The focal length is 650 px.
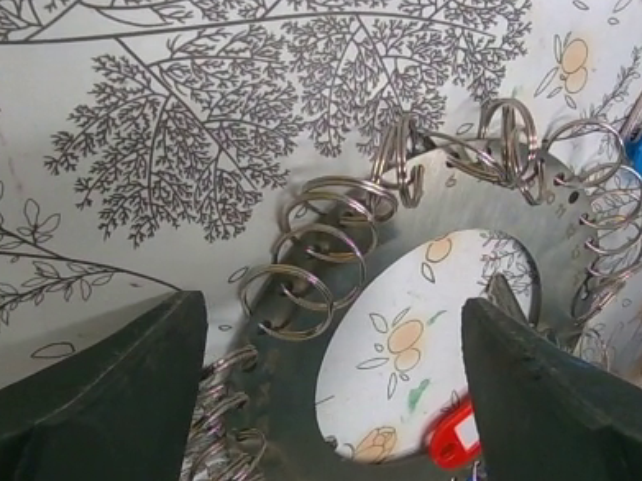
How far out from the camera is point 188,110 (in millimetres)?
132

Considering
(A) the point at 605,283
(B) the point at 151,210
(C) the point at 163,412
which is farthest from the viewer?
(A) the point at 605,283

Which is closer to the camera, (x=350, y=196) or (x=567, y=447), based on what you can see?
(x=567, y=447)

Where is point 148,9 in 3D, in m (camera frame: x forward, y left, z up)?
(0.119, 0.032, 0.043)

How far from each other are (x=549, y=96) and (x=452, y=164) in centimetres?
3.8

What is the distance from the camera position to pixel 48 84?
117 mm

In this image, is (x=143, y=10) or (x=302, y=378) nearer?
(x=143, y=10)

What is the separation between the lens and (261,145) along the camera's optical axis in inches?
5.65

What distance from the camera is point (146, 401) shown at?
0.347 feet

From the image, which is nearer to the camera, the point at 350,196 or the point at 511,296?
the point at 350,196

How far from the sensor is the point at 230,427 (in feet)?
0.58

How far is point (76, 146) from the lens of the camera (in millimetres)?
124

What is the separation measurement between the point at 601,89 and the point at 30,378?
17.2 cm

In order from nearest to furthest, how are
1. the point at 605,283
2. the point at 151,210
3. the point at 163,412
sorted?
the point at 163,412
the point at 151,210
the point at 605,283

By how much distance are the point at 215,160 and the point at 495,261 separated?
0.10 meters

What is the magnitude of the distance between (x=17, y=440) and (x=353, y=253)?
11.1 centimetres

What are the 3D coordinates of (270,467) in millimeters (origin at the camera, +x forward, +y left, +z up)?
(190, 15, -67)

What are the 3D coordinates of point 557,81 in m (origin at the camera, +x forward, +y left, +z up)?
(0.180, -0.067, 0.045)

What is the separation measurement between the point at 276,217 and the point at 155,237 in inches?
1.14

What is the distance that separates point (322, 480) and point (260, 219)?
0.319 ft

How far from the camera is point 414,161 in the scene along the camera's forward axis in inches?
6.51

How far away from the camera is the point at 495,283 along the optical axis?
0.667 feet

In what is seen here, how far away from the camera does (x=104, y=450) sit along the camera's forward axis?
8.7 cm
